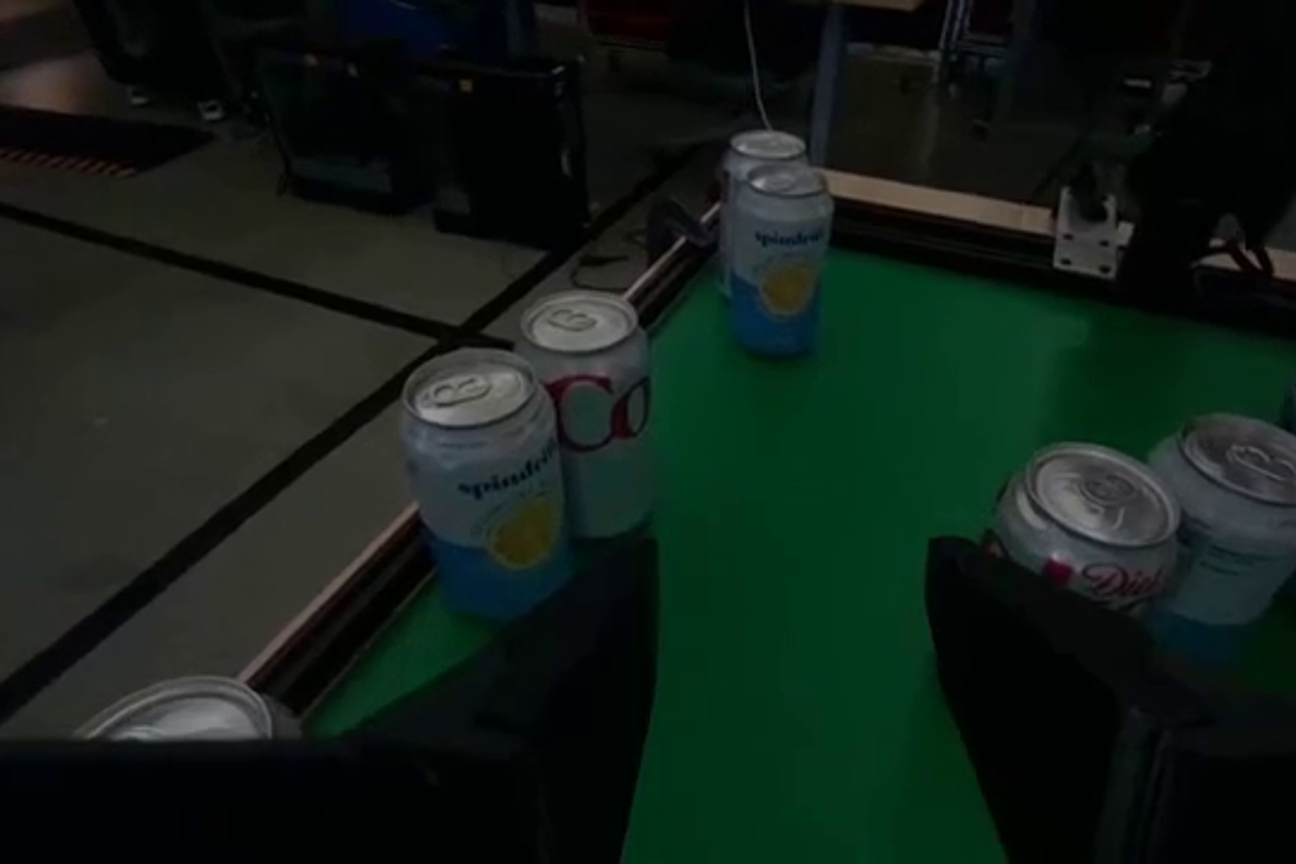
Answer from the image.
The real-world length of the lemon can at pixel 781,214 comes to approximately 5.0 inches.
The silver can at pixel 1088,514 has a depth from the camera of 10.8 inches.
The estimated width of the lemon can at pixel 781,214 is 2.4 inches.
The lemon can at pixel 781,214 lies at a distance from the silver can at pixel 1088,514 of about 11.6 inches.
